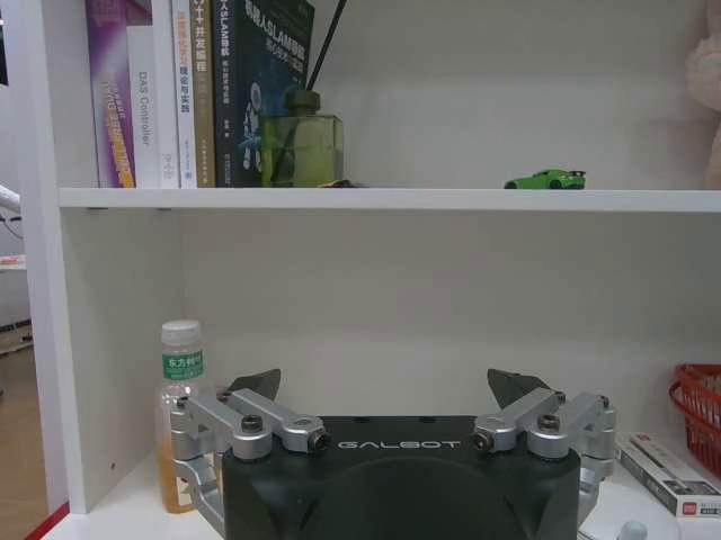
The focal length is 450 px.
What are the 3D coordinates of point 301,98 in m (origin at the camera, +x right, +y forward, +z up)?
(-0.070, 0.507, 0.204)

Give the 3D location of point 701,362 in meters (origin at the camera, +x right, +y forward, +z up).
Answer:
(0.490, 0.634, -0.125)

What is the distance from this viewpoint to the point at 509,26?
0.59 m

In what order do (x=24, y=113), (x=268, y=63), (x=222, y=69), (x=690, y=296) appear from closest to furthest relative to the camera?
(x=222, y=69)
(x=268, y=63)
(x=690, y=296)
(x=24, y=113)

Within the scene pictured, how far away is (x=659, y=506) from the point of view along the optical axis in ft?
1.63

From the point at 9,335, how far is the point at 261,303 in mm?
4113

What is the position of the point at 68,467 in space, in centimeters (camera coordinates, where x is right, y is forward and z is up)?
(-31.3, 46.7, -20.4)

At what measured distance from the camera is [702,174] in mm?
599

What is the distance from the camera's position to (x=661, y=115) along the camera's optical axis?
594 mm

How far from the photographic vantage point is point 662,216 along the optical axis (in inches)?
24.12

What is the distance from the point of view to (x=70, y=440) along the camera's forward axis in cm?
46.3

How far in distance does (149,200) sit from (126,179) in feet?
0.30

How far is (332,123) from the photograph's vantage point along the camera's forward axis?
1.644 feet

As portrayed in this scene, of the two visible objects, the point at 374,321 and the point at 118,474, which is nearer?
the point at 118,474

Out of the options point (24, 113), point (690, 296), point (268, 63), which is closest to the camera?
point (268, 63)

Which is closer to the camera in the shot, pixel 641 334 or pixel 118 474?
pixel 118 474

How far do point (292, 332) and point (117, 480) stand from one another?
28.9 centimetres

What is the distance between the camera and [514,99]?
60.7cm

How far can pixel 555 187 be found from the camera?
0.45 meters

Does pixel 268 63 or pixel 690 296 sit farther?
pixel 690 296

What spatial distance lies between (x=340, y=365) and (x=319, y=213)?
23.3 centimetres

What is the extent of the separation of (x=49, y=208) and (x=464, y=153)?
501 millimetres

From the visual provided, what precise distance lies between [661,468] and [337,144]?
0.55 metres
